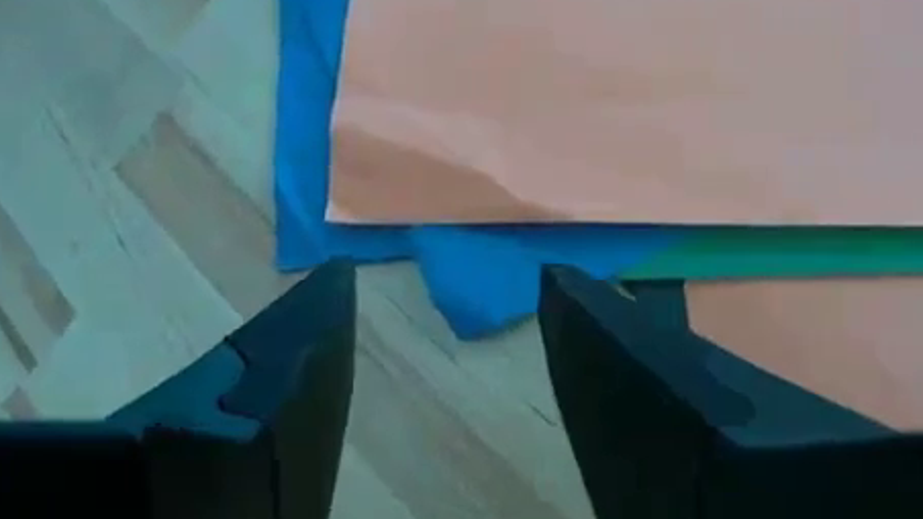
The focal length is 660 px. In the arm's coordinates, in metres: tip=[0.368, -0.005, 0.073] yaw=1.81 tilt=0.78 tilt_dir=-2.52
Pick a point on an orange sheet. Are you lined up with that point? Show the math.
Orange sheet: pixel (697, 11)
Where the gripper would land, going straight down: (529, 335)
Error right in the picture ≈ 0.056 m
Error up in the picture ≈ 0.089 m
Picture right, in the arm's axes = (cos(yaw), sin(yaw)) = (cos(1.81), sin(1.81)) = (-0.237, 0.972)
Picture up, in the arm's axes = (-sin(yaw), cos(yaw)) = (-0.972, -0.237)
Move = error right × picture right + error up × picture up = 0.056 × (-0.237, 0.972) + 0.089 × (-0.972, -0.237) = (-0.100, 0.033) m
Target = tip + move = (0.368, -0.005) + (-0.100, 0.033) = (0.268, 0.028) m
Distance to move = √((-0.100)² + 0.033²) = 0.105 m
Lined up (within 0.02 m)? 0.105 ≥ 0.02, so no
